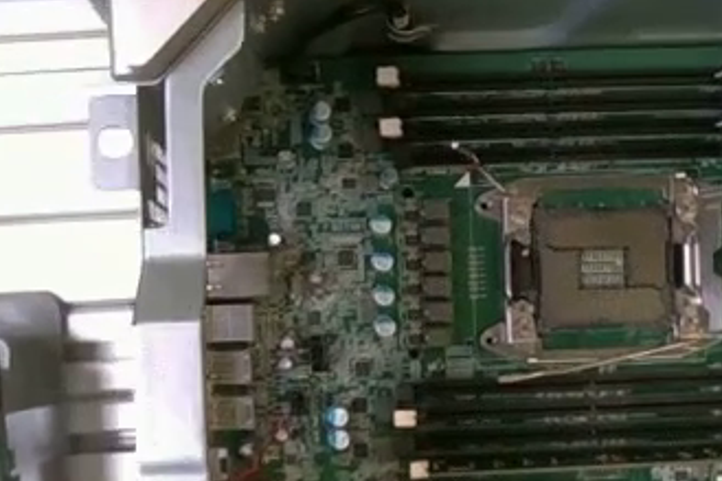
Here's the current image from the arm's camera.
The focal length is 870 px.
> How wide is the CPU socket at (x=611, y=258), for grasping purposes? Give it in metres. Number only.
0.083
